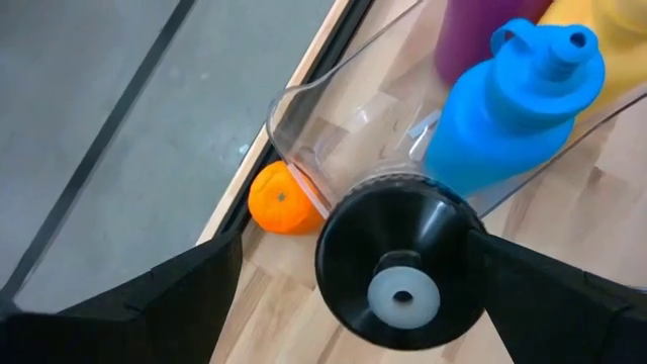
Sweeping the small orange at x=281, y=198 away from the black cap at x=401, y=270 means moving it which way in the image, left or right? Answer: left
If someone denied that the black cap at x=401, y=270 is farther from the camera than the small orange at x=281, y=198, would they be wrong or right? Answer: right
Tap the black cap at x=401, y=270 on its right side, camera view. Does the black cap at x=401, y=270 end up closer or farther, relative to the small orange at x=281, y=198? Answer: closer
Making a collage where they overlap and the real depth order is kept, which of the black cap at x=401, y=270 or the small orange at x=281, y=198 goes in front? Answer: the black cap
